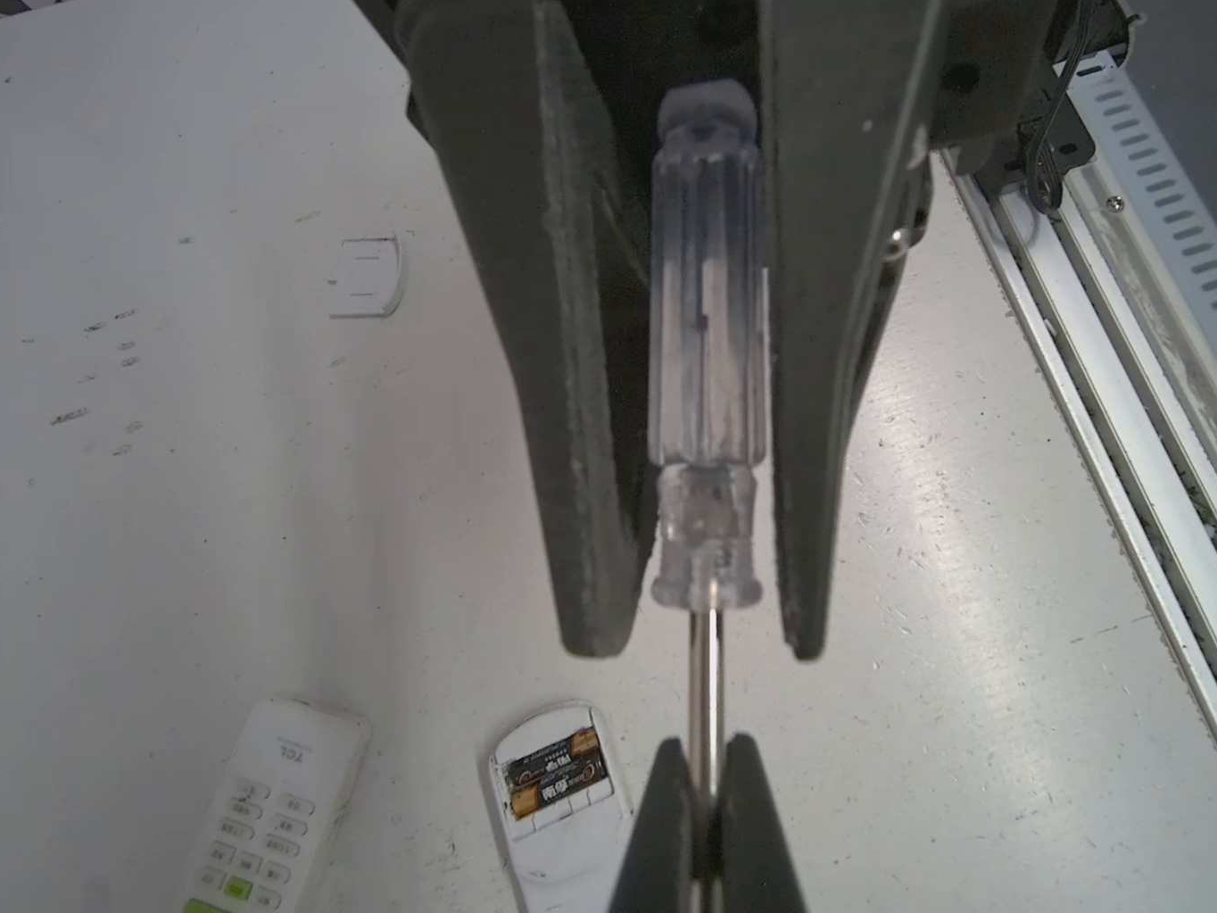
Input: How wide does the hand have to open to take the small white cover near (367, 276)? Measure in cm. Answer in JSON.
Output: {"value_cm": 4.3}
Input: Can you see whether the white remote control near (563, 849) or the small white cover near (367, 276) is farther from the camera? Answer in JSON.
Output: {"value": "small white cover"}
